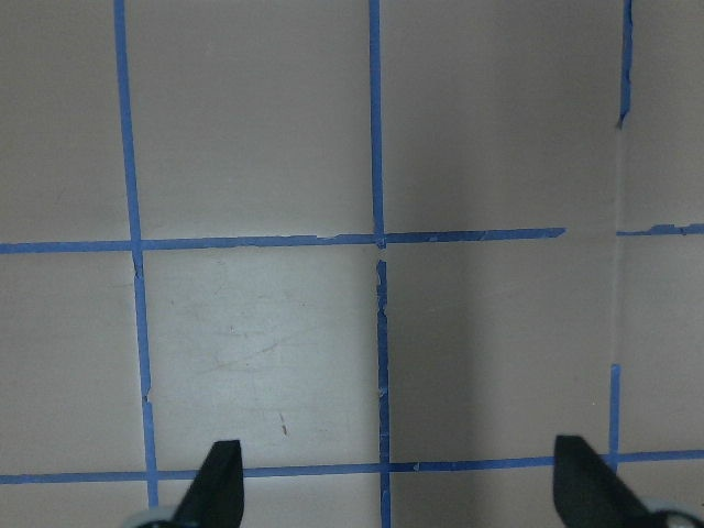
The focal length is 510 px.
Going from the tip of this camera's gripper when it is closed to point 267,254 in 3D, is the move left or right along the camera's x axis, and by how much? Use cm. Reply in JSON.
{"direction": "left", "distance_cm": 10.0}

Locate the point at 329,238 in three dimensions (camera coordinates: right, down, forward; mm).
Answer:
(-27, -25, 506)

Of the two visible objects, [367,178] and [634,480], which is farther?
[634,480]

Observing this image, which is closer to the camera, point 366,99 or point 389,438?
point 366,99

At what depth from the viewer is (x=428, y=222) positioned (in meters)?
0.507

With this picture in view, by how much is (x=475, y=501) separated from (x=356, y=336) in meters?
0.220

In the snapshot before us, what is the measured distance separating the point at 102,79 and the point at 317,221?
9.61 inches

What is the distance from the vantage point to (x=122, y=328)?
0.511 m

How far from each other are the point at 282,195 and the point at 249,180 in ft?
0.114

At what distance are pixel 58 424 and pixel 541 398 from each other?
49.9 cm

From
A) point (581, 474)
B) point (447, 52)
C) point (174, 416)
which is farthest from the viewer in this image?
point (174, 416)

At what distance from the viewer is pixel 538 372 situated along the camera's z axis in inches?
20.75

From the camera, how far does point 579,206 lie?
509mm

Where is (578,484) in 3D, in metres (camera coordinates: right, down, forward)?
(0.056, 0.056, 0.129)

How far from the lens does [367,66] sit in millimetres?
489

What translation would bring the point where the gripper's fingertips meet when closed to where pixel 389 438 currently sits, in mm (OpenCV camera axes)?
(23, 124, 370)

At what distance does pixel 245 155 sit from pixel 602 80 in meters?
0.356

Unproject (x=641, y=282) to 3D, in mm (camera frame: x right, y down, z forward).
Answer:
(292, 19, 520)

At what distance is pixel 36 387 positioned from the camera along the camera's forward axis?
0.515 metres

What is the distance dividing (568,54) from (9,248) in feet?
1.899

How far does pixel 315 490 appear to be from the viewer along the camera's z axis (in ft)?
1.754

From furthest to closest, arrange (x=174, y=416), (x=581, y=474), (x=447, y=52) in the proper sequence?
(x=174, y=416) → (x=447, y=52) → (x=581, y=474)

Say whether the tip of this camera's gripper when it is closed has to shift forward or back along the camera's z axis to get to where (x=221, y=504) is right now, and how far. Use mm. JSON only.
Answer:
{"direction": "back", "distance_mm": 35}

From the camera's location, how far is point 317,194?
0.501 meters

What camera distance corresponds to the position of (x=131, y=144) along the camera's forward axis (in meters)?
0.492

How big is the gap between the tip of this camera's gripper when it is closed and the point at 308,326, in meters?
0.360

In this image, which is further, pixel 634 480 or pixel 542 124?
pixel 634 480
